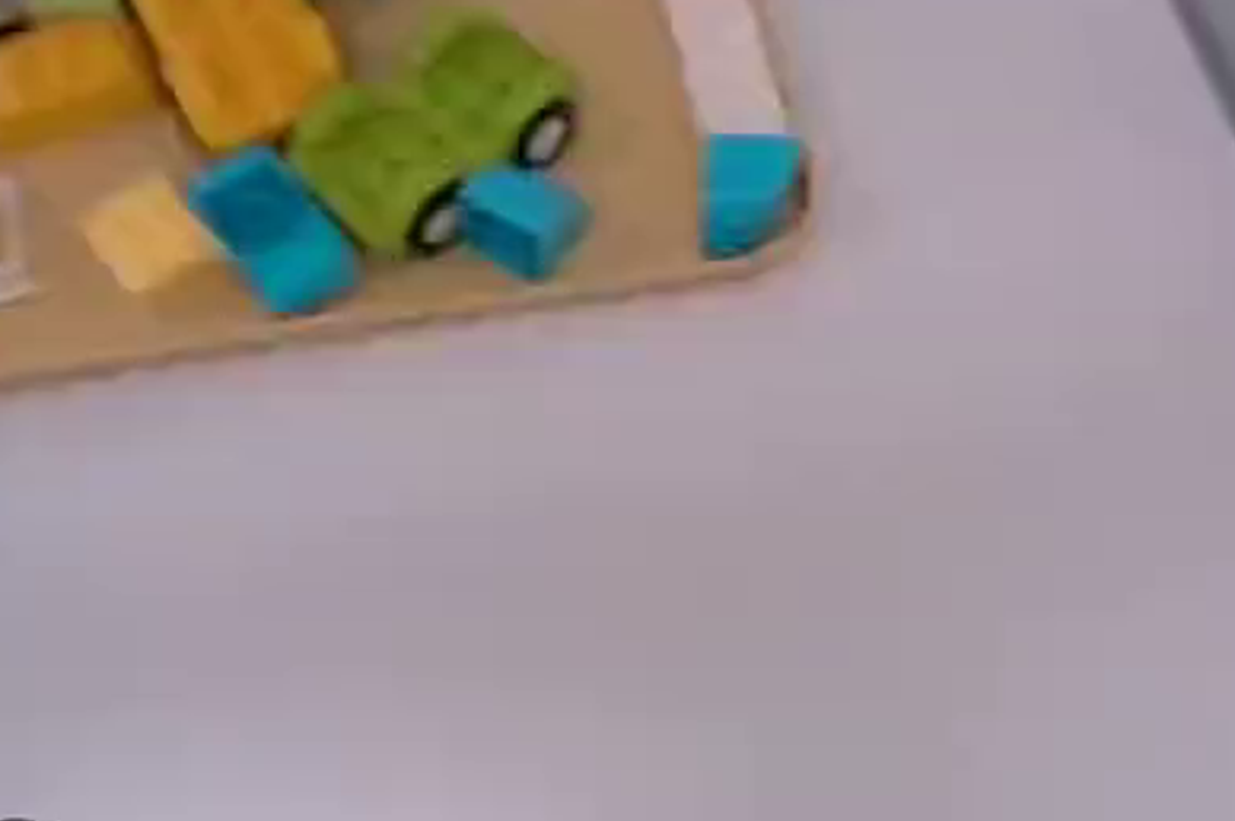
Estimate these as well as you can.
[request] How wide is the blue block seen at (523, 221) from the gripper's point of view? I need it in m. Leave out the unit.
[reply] 0.038
